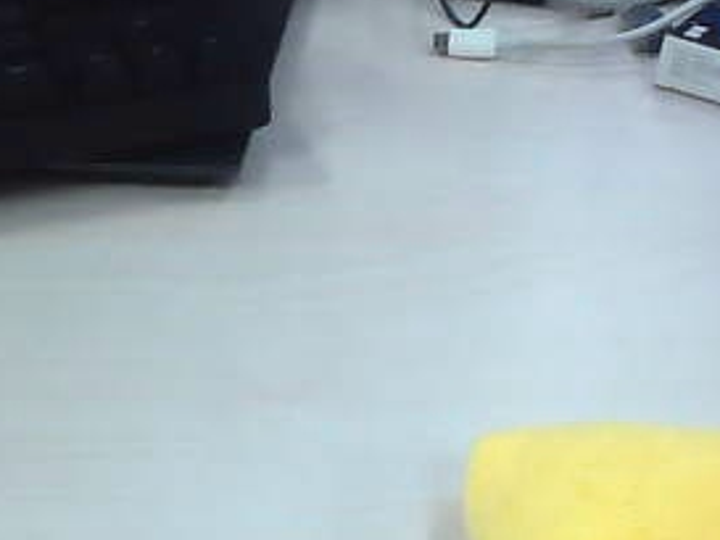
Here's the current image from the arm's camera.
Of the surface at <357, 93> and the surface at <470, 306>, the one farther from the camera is the surface at <357, 93>.
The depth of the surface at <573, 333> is 35 cm.
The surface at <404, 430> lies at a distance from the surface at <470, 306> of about 6 cm.
